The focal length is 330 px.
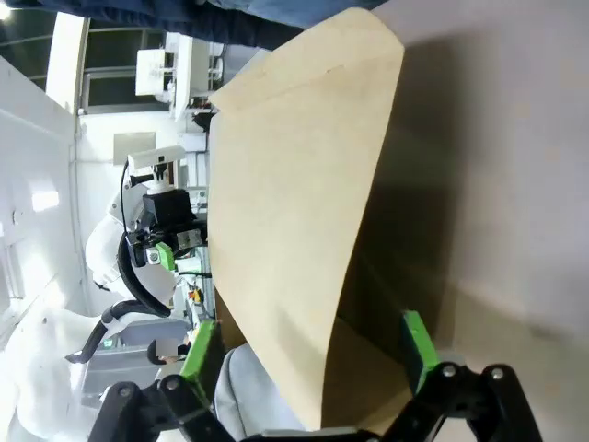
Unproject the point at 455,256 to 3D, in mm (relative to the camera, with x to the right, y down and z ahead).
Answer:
(86, 15, 163)

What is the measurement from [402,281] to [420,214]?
0.046 m

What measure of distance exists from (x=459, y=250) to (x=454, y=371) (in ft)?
0.269

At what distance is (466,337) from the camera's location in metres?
0.157

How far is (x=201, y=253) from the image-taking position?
205.9 centimetres

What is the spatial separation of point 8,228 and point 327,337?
140.40 inches

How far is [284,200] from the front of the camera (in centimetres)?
17.6

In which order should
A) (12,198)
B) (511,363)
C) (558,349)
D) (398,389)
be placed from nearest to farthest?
1. (558,349)
2. (511,363)
3. (398,389)
4. (12,198)

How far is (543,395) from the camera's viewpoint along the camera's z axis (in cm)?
10.8

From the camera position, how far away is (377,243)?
0.227m

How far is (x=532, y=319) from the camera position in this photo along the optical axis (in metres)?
0.119

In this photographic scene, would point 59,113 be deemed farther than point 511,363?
Yes

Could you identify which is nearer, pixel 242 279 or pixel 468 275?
pixel 468 275

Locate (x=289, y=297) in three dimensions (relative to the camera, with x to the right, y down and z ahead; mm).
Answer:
(-3, 34, 162)

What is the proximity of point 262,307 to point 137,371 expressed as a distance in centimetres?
504.5

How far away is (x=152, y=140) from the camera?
16.922 ft

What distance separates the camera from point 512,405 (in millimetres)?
74

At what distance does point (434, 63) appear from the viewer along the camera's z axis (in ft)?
0.525

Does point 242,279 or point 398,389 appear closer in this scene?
point 398,389

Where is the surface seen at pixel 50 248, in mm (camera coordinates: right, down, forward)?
(-3148, 250, 3470)

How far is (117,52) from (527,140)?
6251 millimetres

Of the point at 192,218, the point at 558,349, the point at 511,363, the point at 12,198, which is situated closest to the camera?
the point at 558,349

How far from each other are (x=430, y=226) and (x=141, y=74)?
4624 millimetres
